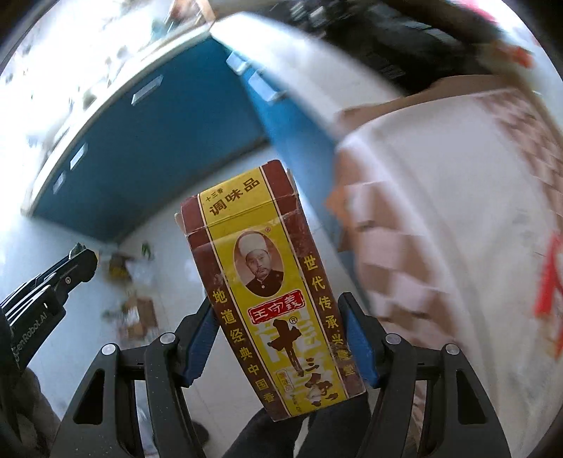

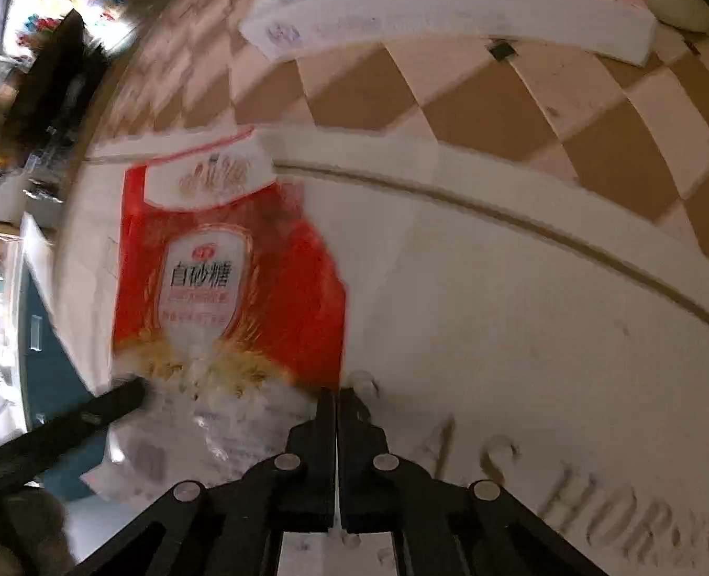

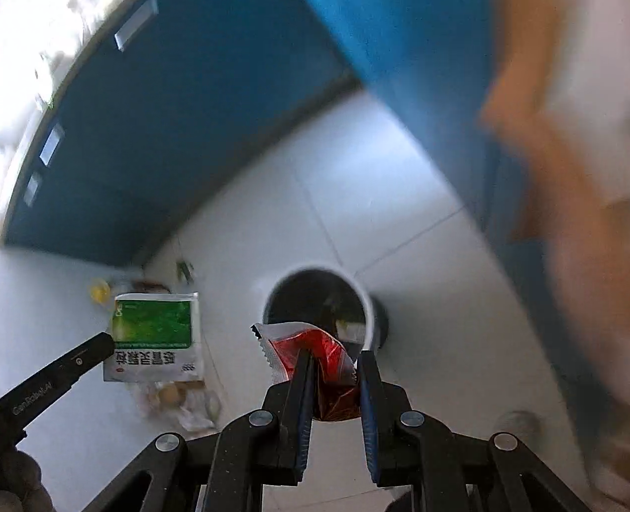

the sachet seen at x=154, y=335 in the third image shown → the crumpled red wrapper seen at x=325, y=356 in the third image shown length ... 0.17 m
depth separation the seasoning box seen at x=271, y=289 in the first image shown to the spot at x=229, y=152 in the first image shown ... 0.95 m
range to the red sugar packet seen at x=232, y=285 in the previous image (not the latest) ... 0.14 m
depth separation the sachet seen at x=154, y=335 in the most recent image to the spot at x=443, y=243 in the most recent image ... 0.49 m
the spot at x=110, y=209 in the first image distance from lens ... 0.91 m
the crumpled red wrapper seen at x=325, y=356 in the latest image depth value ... 0.11 m
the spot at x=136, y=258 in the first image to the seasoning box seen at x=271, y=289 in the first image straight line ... 1.38 m
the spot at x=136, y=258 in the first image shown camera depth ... 1.15 m
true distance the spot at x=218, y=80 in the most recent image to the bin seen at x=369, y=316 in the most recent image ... 0.72 m
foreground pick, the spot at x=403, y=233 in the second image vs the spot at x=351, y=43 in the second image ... the spot at x=403, y=233 in the second image
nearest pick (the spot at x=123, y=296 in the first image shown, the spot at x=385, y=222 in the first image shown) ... the spot at x=385, y=222 in the first image shown
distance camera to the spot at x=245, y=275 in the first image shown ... 0.10 m
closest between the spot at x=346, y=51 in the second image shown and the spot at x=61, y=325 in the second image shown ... the spot at x=346, y=51 in the second image shown
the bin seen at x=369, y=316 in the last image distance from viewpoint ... 0.50 m
